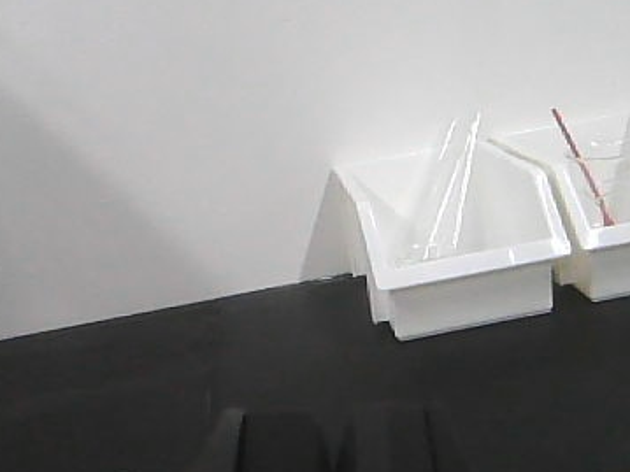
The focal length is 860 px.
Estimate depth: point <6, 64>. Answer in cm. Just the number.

81.7

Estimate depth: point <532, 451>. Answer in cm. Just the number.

50.2

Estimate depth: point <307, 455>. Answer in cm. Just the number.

10.3

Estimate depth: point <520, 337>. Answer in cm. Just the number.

66.0

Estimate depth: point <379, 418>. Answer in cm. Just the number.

10.9

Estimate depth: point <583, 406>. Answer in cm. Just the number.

54.3

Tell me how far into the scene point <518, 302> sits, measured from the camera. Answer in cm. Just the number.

69.3

